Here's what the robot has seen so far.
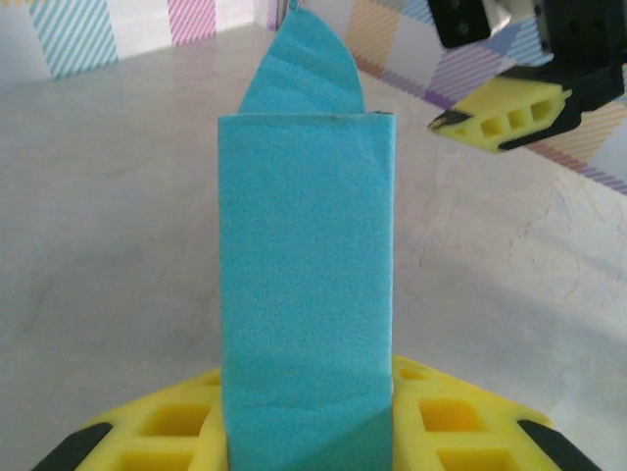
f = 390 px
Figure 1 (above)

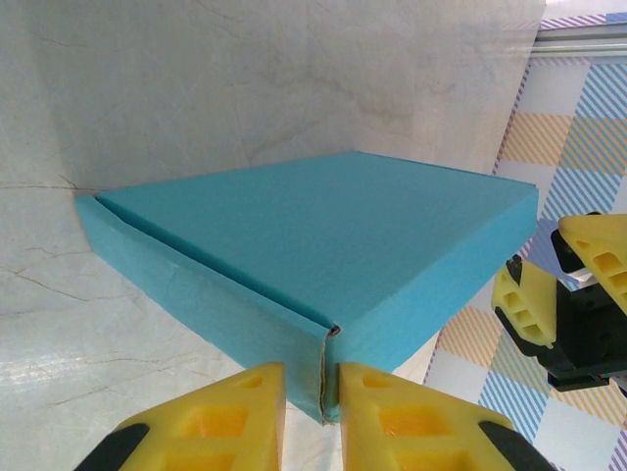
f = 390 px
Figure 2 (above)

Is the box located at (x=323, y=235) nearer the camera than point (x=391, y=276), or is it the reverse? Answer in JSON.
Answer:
{"value": "point (x=391, y=276)"}
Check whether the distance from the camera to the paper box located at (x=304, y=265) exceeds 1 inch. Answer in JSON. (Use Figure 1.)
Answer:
{"value": true}
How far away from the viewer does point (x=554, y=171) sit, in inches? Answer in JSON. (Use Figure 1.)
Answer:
{"value_in": 19.8}
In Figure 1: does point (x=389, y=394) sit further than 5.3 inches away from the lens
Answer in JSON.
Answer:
{"value": false}
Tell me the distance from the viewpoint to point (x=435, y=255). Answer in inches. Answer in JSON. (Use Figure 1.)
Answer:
{"value_in": 14.1}
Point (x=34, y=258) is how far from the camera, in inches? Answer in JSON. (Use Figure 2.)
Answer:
{"value_in": 6.0}
